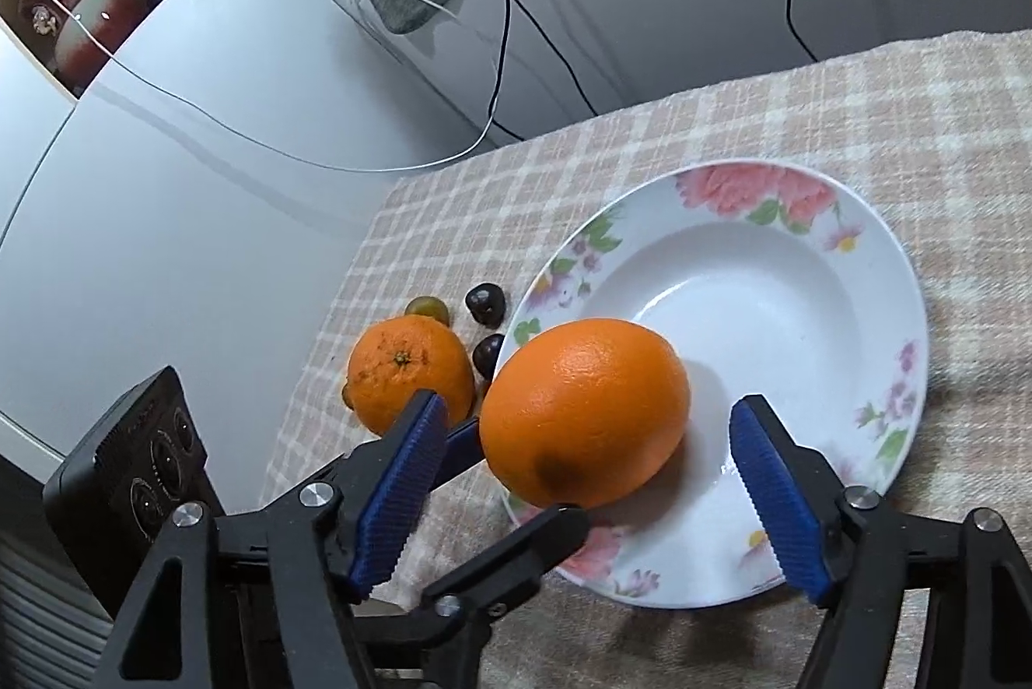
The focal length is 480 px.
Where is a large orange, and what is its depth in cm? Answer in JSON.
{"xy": [585, 411], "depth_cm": 14.0}
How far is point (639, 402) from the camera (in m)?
0.144
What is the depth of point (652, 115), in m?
0.311
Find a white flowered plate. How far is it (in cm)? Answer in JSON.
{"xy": [854, 267], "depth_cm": 15.1}
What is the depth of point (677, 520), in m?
0.151
